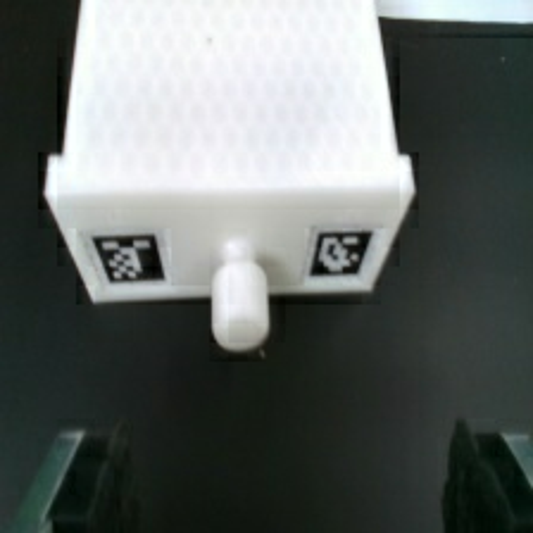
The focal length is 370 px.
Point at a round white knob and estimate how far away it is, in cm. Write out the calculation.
Position in the image: (241, 322)
Endpoints: (212, 296), (267, 296)
Size in the image = 267 - 212 = 55 px
Real size ≈ 1.8 cm
Distance = focal length · real size / size in the image = 370 · 1.8 / 55 = 12.1 cm
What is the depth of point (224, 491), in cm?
12.9
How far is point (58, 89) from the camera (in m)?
0.167
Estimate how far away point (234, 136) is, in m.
0.118
